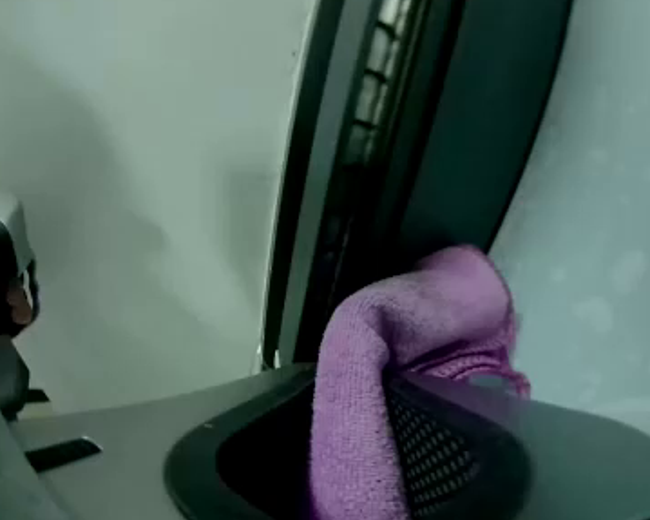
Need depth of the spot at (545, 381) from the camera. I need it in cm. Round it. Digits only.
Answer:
8
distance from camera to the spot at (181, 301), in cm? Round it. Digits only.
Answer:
23
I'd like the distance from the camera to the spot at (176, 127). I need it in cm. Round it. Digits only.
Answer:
15
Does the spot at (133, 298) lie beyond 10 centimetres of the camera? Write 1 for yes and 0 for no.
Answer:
1
